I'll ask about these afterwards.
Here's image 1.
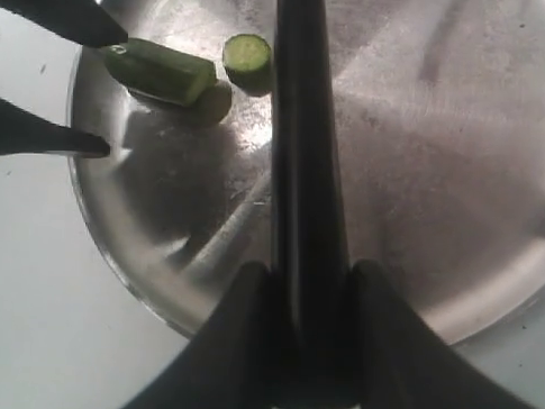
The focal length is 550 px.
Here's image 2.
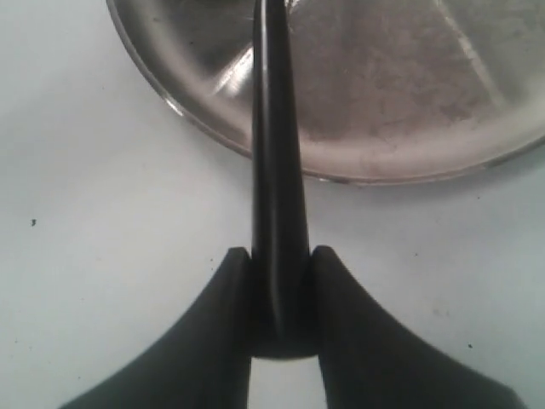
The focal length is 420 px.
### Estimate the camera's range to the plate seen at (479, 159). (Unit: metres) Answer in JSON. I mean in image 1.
{"value_m": 0.241}

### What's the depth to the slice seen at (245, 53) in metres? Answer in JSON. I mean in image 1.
{"value_m": 0.256}

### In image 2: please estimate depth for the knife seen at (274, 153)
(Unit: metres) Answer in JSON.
{"value_m": 0.128}

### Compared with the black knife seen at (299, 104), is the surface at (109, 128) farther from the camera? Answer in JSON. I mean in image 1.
{"value": true}

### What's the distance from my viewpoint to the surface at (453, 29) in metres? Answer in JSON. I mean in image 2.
{"value_m": 0.206}

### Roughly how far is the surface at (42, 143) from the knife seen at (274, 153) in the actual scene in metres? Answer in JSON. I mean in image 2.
{"value_m": 0.150}

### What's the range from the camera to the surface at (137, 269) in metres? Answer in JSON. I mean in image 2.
{"value_m": 0.198}

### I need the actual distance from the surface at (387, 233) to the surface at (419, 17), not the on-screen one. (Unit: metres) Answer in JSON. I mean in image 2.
{"value_m": 0.108}

